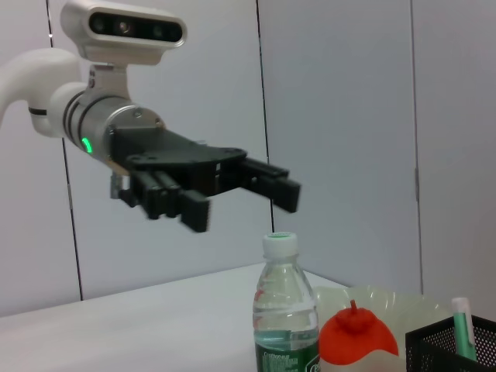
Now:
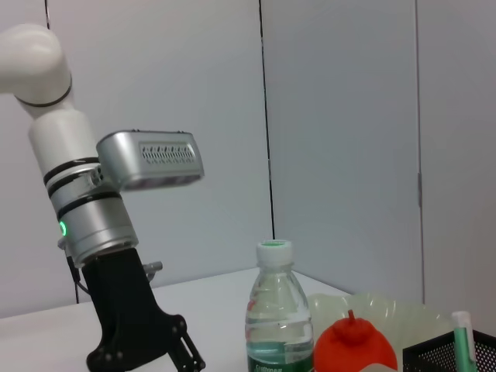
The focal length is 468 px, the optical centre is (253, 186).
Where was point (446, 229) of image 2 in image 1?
[442, 221]
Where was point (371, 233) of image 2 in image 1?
[370, 228]
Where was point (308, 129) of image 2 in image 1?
[306, 126]
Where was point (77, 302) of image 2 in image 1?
[82, 299]
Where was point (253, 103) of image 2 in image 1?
[251, 102]
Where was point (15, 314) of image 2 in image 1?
[21, 312]
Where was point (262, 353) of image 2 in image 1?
[269, 341]
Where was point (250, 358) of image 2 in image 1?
[258, 346]
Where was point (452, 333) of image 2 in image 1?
[452, 318]
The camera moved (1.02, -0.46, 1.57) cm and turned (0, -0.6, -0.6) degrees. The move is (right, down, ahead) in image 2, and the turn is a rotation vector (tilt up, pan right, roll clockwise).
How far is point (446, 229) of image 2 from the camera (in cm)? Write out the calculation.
Match in image 1: (442, 221)
Lens distortion: small
Without the rotation = (442, 221) rotated by (0, 0.6, 0.6) degrees = (447, 223)
Disparity in y = 223 - 229 = -6 px, too small to triangulate
Depth by eye ≈ 61.9 cm
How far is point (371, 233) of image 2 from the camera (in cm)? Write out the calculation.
Match in image 1: (370, 228)
Lens distortion: small
Without the rotation = (370, 228) rotated by (0, 0.6, 0.6) degrees = (375, 229)
Disparity in x = 375 - 371 = 4 px, too small to triangulate
Depth by eye ≈ 74.8 cm
